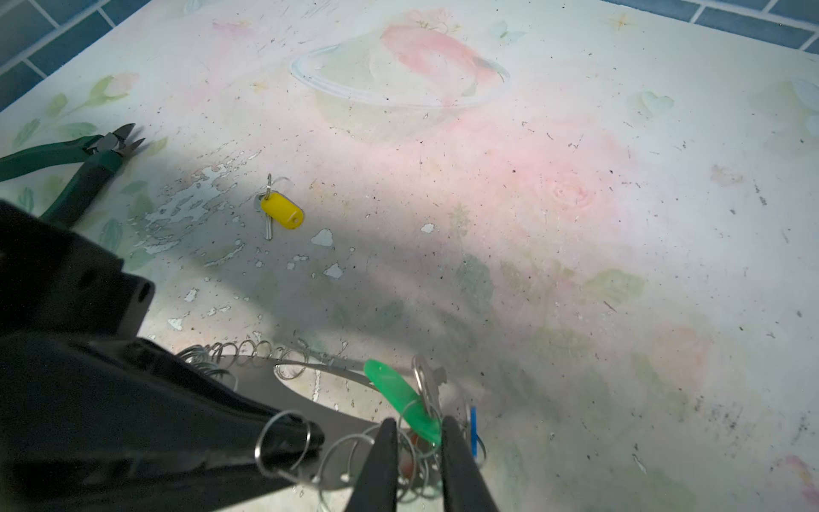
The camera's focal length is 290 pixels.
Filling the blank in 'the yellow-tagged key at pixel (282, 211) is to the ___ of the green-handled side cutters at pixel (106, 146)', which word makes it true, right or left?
right
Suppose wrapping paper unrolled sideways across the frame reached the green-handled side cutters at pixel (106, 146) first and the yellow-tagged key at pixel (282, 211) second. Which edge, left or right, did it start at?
left
